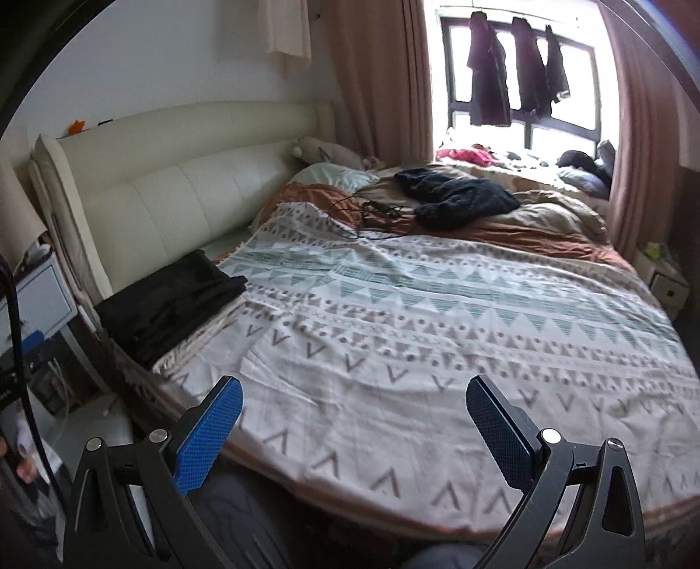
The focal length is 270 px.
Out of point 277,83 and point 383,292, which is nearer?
point 383,292

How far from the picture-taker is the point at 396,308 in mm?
579

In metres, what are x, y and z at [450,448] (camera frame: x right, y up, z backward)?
(0.127, -0.191, -0.302)

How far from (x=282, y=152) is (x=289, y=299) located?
110.1cm

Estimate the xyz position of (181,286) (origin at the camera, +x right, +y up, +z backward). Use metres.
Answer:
(-0.393, 0.037, -0.531)

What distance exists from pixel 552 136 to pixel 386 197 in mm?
1971

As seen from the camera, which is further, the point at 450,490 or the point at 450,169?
the point at 450,169

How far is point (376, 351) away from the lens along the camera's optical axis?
467mm

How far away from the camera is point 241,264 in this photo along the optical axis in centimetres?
82.3

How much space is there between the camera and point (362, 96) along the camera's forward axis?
1.408m

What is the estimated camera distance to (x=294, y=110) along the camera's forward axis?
1349 mm

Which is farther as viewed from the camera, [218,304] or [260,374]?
[218,304]

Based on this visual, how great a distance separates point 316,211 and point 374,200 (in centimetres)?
30.9

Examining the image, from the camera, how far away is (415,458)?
29.6 centimetres

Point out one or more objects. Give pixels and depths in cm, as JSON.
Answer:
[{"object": "blanket", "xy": [438, 315], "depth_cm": 54.7}, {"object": "dark knit", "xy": [455, 197], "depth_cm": 96.5}]

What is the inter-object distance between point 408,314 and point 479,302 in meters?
0.183

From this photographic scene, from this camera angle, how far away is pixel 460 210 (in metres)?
0.929

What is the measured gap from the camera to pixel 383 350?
46.9 centimetres
